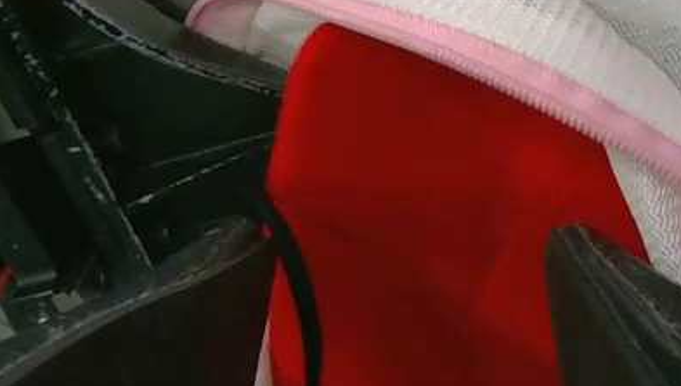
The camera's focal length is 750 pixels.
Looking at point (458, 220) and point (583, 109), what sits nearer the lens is point (583, 109).
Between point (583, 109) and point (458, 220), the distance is 54 mm.
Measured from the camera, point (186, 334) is 107 mm away.
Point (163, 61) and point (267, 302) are 61 mm apart.
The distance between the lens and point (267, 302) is 154 mm.
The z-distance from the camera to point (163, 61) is 175 mm.
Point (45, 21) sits 169 mm from the camera.
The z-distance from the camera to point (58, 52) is 172 mm.
